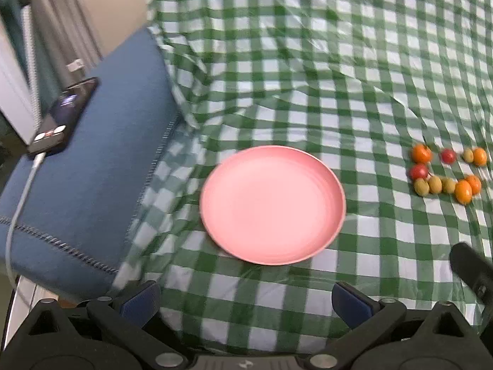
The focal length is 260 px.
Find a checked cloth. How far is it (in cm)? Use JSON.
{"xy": [326, 72], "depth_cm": 49.3}
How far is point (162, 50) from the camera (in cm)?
40.0
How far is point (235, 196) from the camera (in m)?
0.380
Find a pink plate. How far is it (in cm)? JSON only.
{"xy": [273, 204], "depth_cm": 37.2}
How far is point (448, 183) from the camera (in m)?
0.350
